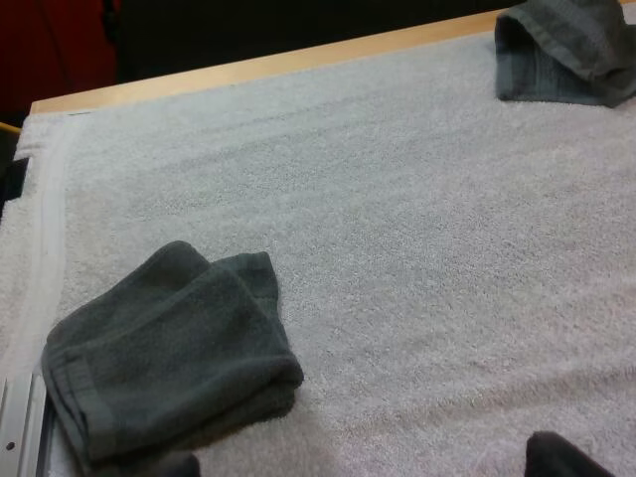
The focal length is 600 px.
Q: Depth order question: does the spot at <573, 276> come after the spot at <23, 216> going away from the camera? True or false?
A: False
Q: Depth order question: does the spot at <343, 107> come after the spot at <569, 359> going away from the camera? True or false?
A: True
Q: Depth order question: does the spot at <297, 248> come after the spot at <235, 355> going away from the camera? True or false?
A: True
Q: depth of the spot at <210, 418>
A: Its depth is about 39.3 centimetres.
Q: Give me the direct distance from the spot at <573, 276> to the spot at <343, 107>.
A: Best guess: 30.7 centimetres.
